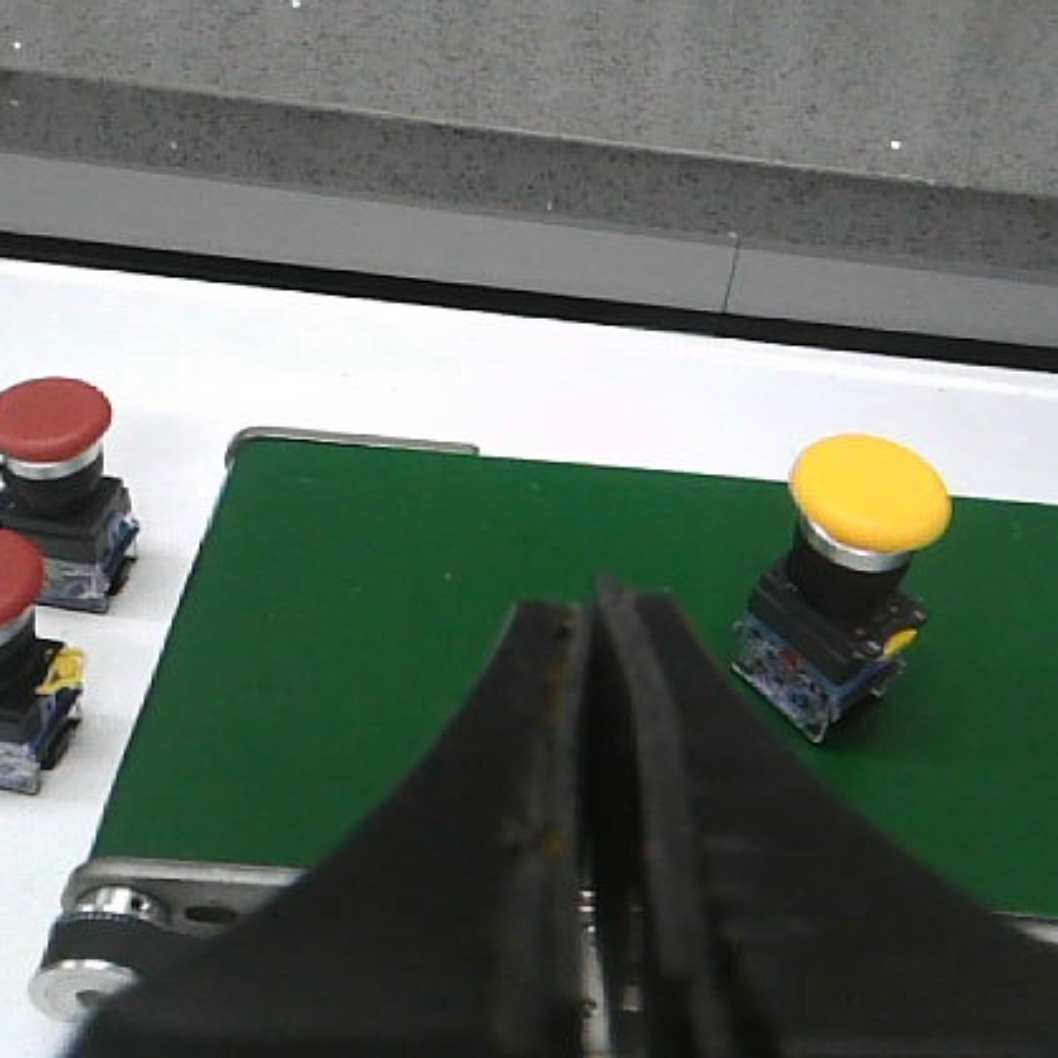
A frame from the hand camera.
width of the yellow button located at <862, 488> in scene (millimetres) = 38
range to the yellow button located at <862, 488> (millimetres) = 302
